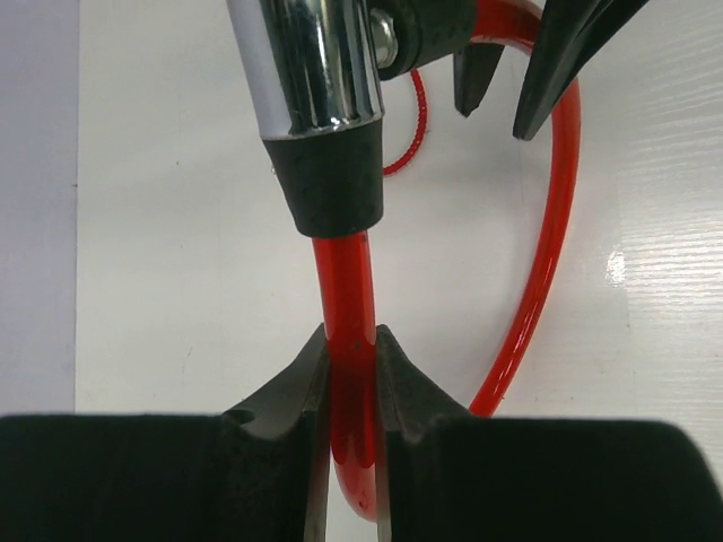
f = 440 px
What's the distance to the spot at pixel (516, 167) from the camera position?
I'd say 0.254 m.
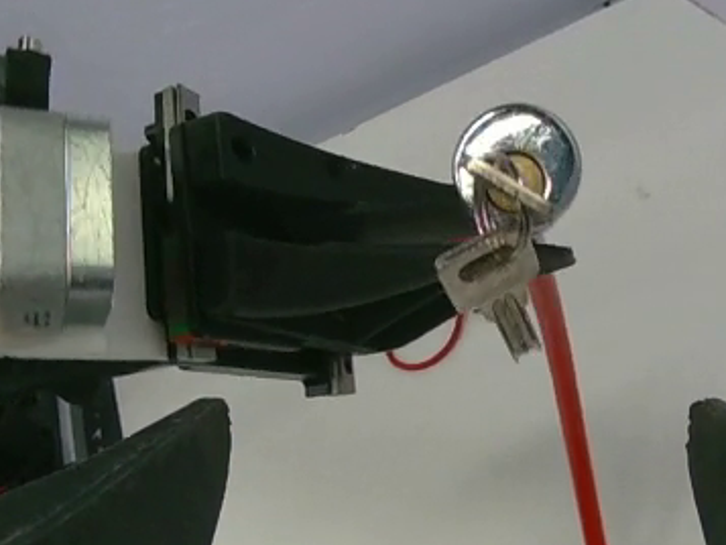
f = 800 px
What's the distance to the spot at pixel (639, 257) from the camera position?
I'd say 0.636 m.
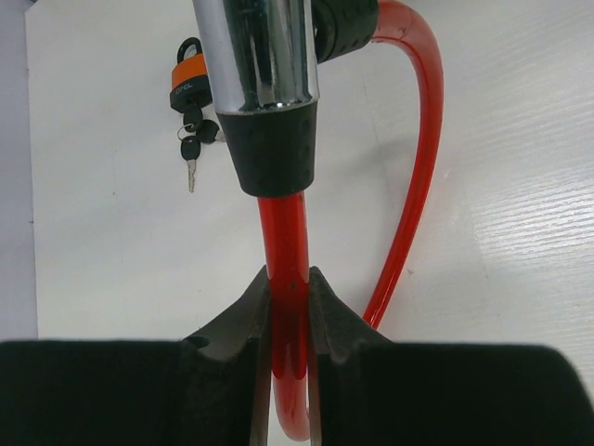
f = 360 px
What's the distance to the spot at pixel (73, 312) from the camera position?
I'd say 0.417 m.
